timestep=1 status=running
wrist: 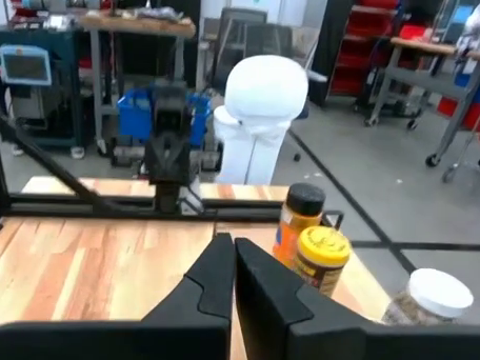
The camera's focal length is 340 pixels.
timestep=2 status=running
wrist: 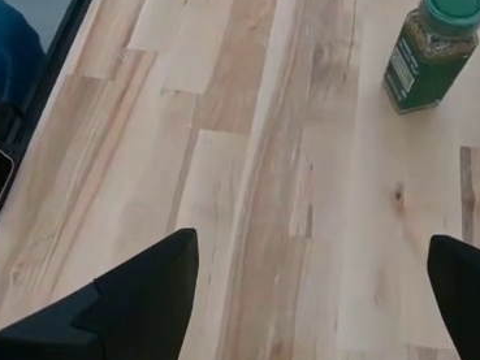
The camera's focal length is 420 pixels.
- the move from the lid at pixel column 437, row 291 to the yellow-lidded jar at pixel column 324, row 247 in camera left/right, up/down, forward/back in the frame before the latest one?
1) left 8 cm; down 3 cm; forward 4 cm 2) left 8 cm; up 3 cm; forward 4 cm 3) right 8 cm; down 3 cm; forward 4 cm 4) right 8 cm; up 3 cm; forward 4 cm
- 2) left 8 cm; up 3 cm; forward 4 cm
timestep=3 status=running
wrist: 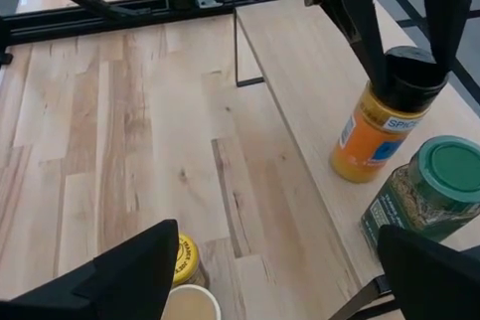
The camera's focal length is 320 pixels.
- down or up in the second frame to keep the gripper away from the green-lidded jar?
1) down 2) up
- 1) down
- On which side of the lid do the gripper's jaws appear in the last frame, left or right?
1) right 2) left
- 2) left
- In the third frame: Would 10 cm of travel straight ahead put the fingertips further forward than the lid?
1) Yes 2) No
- 1) Yes
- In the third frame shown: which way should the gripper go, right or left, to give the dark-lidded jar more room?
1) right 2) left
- 2) left
